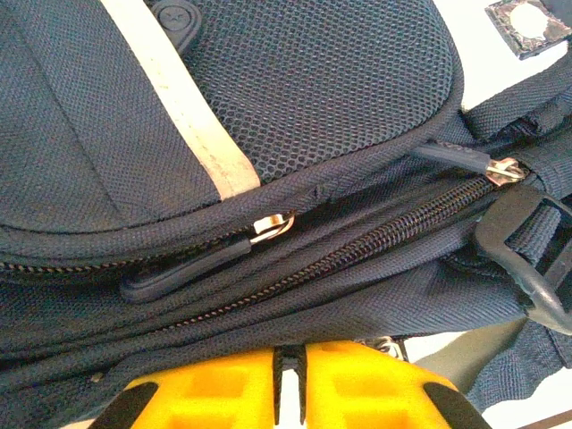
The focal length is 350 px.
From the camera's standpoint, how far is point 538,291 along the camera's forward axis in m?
0.088

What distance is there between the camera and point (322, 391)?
6.1cm

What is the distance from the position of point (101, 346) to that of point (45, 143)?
1.77 inches

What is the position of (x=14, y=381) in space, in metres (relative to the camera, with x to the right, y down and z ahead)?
(-0.055, 0.034, 0.072)

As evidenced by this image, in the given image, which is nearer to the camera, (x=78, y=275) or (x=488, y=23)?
(x=78, y=275)

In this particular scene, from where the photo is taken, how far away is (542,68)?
0.129m

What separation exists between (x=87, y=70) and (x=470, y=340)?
16.1 cm

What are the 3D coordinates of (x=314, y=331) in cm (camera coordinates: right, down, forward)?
(0.7, 2.7, 8.3)

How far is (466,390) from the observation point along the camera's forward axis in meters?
0.138

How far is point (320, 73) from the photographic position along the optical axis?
97 mm

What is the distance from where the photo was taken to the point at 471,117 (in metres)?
0.126

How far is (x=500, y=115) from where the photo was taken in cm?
12.3

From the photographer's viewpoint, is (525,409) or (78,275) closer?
(78,275)

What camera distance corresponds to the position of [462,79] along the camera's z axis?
0.365 ft

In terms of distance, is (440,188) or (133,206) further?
(440,188)

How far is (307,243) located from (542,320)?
0.064 m

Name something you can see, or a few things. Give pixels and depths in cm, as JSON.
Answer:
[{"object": "buckle", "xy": [527, 259], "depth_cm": 9.4}]

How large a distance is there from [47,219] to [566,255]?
128 mm
